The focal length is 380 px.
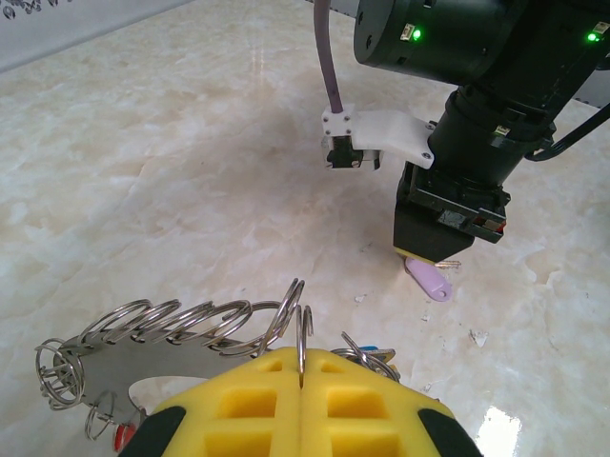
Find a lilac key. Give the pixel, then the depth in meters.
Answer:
[429, 279], 0.321 meters

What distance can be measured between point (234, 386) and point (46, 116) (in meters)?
0.46

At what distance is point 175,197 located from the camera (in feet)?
1.17

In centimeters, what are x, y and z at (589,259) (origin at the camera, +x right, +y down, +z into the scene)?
(27.7, 2.6, 35.2)

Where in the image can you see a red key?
(122, 435)

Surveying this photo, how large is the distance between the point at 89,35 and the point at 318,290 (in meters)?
0.52

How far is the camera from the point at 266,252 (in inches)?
12.82

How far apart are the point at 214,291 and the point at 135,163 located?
0.572ft

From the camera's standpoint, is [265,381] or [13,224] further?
[13,224]

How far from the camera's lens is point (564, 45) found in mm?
172

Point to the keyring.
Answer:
(124,347)

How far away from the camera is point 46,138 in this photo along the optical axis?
39.0cm

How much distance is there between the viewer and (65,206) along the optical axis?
0.34 metres

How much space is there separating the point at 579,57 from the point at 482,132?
52 millimetres

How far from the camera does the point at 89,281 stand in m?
0.29

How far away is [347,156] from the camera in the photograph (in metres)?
0.26

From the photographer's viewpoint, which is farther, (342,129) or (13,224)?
(13,224)

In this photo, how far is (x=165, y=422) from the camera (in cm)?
6.0

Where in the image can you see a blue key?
(369, 348)

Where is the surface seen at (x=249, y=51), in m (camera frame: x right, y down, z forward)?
(-0.072, -0.263, 0.545)

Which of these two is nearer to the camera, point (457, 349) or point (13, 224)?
point (457, 349)
